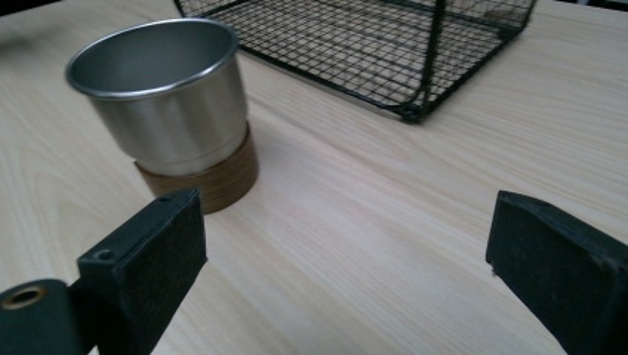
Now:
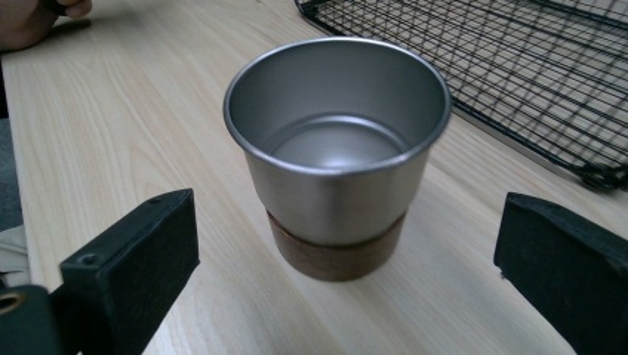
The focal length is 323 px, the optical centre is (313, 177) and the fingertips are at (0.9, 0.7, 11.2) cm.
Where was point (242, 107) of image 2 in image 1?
[87, 75]
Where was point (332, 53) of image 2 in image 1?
[162, 34]
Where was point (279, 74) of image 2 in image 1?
[122, 53]
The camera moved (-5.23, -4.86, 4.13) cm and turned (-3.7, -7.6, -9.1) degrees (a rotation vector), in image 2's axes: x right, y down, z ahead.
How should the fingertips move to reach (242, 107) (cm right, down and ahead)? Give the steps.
Match in image 1: (87, 75)
Lens distortion: small
Without the rotation = (87, 75) rotated by (3.7, 7.6, 9.1) degrees = (160, 31)
Shift in x = 160 − 242 = -82 px
Pixels from centre = 160 − 313 = -153 px
Depth = (focal length × move right − pixels from centre × move ahead) / shift = (323 × (-5.23) − (-153) × 4.13) / (-82) = (-1689.29 − (-631.89)) / (-82) = -1057.4 / (-82) = 12.9 cm
Right of the camera = (x − centre x) × depth / focal length = (242 − 313) × 12.9 / 323 = -2.8 cm
Down from the camera = (y − centre y) × depth / focal length = (107 − 177) × 12.9 / 323 = -2.8 cm
From the fingertips = (right, down, depth) − fingertips = (-2.8, -2.8, 12.9) − (0.9, 0.7, 11.2) = (-3.7, -3.5, 1.7) cm
Between the fingers? no
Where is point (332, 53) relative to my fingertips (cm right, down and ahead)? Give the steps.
Match in image 1: (162, 34)
Lens distortion: small
Without the rotation = (162, 34) rotated by (3.7, 7.6, 9.1) degrees = (233, -3)
Shift in x = 233 − 332 = -99 px
Pixels from centre = 233 − 313 = -80 px
Depth = (focal length × move right − pixels from centre × move ahead) / shift = (323 × (-5.23) − (-80) × 4.13) / (-99) = (-1689.29 − (-330.4)) / (-99) = -1358.89 / (-99) = 13.7 cm
Right of the camera = (x − centre x) × depth / focal length = (332 − 313) × 13.7 / 323 = 0.8 cm
Down from the camera = (y − centre y) × depth / focal length = (53 − 177) × 13.7 / 323 = -5.3 cm
From the fingertips = (right, down, depth) − fingertips = (0.8, -5.3, 13.7) − (0.9, 0.7, 11.2) = (-0.1, -6.0, 2.5) cm
Between the fingers? no
